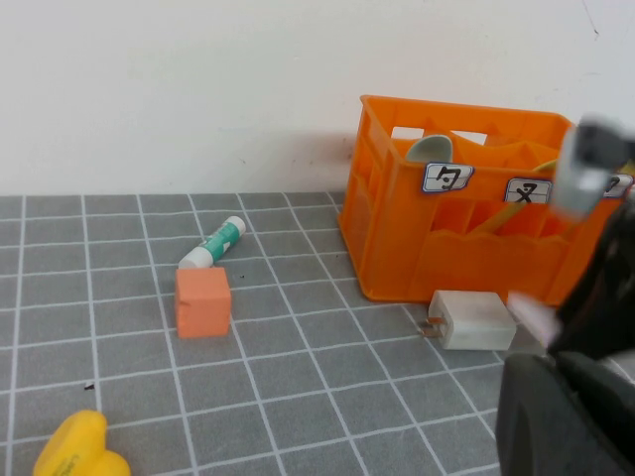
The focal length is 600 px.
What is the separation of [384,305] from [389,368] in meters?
0.076

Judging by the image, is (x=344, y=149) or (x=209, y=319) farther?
(x=344, y=149)

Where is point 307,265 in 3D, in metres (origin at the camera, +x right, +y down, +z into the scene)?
(-0.007, 0.018, 0.550)

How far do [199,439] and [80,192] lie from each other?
332mm

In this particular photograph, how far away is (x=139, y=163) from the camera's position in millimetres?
604

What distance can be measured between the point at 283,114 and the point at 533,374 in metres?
0.545

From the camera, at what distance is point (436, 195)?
455 mm

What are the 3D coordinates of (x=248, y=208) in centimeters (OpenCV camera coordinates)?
(-6.9, -3.9, 62.3)

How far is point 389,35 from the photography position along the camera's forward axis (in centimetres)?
60.0

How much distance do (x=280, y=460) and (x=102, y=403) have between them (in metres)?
0.121

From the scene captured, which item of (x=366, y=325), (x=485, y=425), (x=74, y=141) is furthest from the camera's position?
(x=74, y=141)

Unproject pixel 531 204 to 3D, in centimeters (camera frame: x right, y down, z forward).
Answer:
(17.3, -3.3, 48.2)

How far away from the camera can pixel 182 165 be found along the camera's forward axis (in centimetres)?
61.8

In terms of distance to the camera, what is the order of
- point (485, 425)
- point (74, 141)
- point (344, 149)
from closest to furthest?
point (485, 425) → point (74, 141) → point (344, 149)

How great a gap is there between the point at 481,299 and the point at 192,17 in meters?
0.353

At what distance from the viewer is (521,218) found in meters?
0.489

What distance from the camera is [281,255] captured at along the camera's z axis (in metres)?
0.557

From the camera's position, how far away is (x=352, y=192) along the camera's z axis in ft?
1.874

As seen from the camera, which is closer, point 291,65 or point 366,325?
point 366,325

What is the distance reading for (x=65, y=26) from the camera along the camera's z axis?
1.696 ft

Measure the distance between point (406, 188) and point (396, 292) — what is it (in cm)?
10.1

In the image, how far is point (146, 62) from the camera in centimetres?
55.2

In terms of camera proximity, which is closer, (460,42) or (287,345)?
(287,345)
